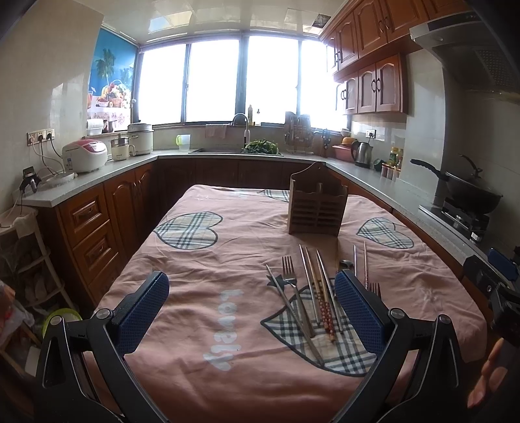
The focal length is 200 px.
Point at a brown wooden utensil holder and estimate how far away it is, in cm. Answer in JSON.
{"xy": [317, 196], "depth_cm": 46.7}
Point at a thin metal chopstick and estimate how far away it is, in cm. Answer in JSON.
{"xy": [298, 323], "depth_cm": 25.6}
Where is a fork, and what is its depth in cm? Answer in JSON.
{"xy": [288, 269], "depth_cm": 37.1}
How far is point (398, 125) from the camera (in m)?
1.160
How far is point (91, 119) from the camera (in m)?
1.167
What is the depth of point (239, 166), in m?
1.554
